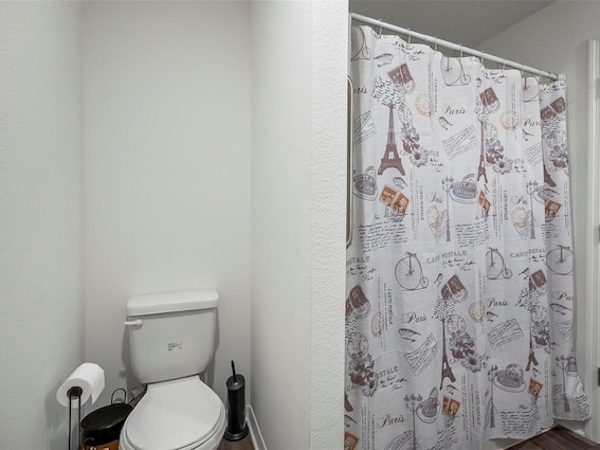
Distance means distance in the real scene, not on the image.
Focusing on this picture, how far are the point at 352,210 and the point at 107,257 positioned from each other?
126 cm

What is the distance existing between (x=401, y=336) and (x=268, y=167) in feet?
3.09

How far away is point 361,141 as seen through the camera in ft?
3.98

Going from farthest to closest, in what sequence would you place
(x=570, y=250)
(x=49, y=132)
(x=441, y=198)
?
(x=570, y=250) → (x=441, y=198) → (x=49, y=132)

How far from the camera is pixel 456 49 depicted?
1.39 m

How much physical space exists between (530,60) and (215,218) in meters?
2.20

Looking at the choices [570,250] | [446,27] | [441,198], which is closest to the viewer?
[441,198]

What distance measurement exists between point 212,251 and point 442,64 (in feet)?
4.92

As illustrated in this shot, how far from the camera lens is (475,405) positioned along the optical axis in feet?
4.57

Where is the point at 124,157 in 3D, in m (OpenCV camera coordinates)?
(-0.89, -0.34, 1.59)

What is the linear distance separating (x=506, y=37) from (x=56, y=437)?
10.6 feet

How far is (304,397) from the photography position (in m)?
0.95

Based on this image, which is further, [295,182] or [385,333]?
[385,333]

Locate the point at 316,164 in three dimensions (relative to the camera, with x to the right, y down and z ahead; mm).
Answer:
(51, -174, 876)

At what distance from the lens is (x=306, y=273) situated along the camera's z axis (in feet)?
3.03

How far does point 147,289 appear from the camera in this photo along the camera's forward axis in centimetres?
164

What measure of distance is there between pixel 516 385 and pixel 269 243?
1.47 m

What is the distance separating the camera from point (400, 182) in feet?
4.15

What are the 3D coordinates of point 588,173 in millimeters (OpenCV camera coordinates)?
(1592, -285, 1594)

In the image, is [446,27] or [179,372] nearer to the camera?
[179,372]

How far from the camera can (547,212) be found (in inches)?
66.6

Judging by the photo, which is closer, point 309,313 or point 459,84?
point 309,313

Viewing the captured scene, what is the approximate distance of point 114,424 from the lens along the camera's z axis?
1281 millimetres
